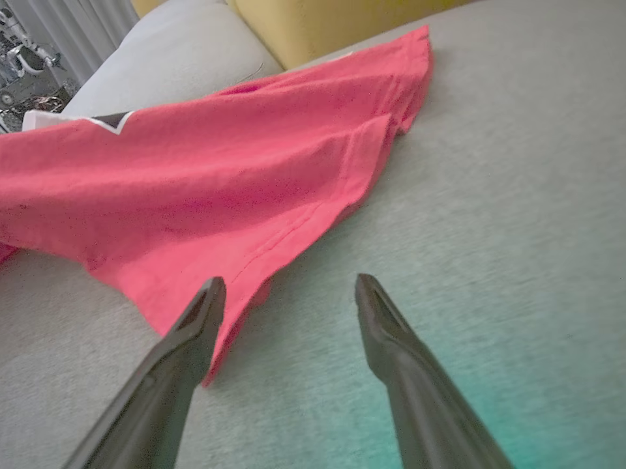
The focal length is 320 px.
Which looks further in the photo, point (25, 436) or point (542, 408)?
point (25, 436)

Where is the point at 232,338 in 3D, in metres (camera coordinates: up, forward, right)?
(-0.044, 0.130, -0.034)

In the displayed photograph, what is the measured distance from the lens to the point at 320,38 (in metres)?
0.50

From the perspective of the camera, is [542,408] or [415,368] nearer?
[415,368]

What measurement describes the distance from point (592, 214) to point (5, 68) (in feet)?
12.69

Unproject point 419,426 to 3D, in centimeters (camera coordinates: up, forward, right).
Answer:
(-3.7, 6.1, 2.1)

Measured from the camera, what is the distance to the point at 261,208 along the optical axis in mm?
176

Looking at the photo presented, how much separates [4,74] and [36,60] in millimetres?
371

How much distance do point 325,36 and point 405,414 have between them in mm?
545

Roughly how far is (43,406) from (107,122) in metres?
0.15

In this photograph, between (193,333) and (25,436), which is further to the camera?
(25,436)

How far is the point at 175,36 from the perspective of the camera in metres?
0.87

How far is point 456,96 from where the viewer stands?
221 mm

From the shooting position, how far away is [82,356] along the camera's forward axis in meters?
0.15

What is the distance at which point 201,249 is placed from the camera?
0.557 ft

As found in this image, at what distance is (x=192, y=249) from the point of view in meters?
0.17

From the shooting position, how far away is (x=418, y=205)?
16.2 centimetres

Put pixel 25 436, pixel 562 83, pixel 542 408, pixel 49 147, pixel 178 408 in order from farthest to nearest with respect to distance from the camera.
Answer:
pixel 562 83
pixel 49 147
pixel 25 436
pixel 542 408
pixel 178 408

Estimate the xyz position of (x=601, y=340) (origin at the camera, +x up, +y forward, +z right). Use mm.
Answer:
(-35, 108, 95)

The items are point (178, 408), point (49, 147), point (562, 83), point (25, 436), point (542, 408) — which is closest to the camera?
point (178, 408)

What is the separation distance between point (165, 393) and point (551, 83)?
25.6cm

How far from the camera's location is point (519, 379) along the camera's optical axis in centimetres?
10.6

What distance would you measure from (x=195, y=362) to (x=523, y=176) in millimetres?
163
